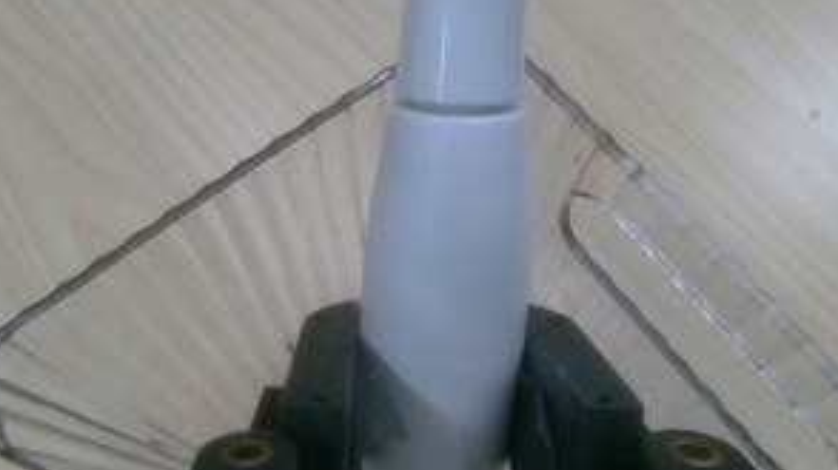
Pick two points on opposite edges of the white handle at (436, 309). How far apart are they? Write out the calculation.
Real size ≈ 2.3 cm
Edges: (363, 306), (525, 314)
Size in pixels = √((525 - 363)² + (314 - 306)²) = 162 px
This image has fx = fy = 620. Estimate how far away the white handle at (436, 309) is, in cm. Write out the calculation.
Depth = focal length × real size / size in pixels = 620 × 2.3 / 162 = 8.8 cm
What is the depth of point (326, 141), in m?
0.224
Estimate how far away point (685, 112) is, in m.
0.227
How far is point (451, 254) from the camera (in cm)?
8.1
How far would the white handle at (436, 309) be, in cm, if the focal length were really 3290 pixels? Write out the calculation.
Depth = focal length × real size / size in pixels = 3290 × 2.3 / 162 = 46.7 cm
